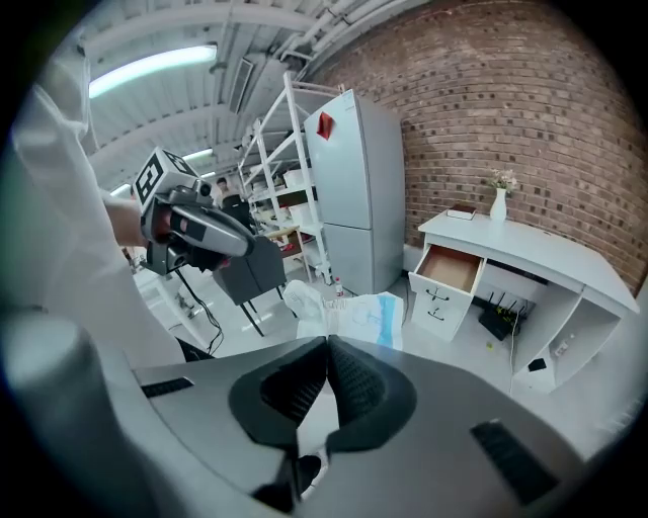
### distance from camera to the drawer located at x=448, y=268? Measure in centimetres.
Somewhere near 77.0 centimetres.

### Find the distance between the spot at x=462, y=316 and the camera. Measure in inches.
Maybe 28.7 inches.

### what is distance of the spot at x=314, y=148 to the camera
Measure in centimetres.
Around 109.1 centimetres.

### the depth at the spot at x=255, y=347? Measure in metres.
Estimated at 1.121 metres.

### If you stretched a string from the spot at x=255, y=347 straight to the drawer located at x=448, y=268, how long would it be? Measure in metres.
Around 1.526 metres.

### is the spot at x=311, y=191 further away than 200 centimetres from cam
No

